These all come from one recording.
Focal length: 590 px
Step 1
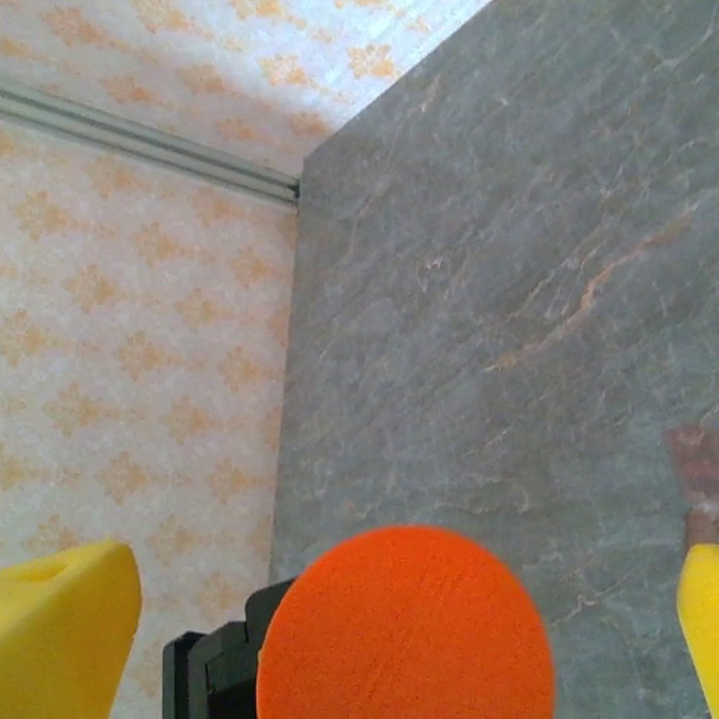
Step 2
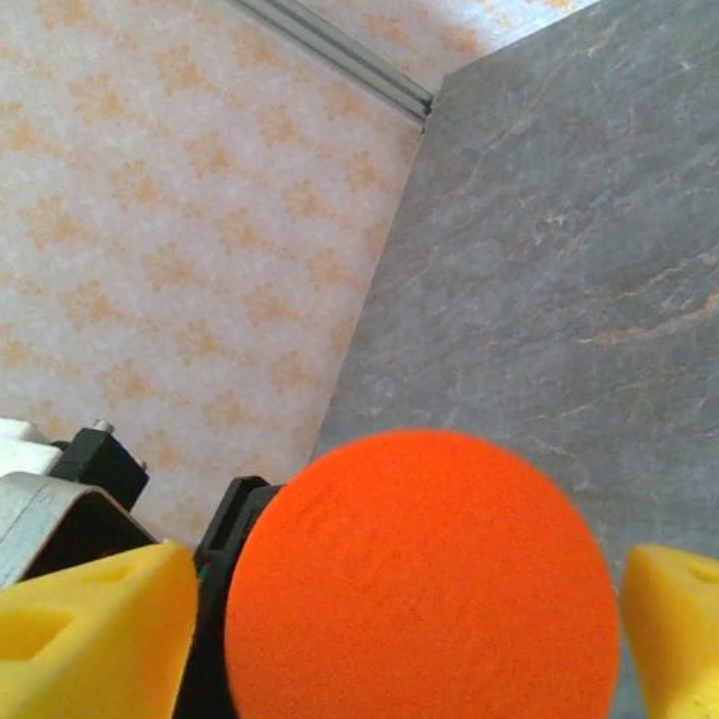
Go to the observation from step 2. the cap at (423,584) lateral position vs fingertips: Right 2 millimeters
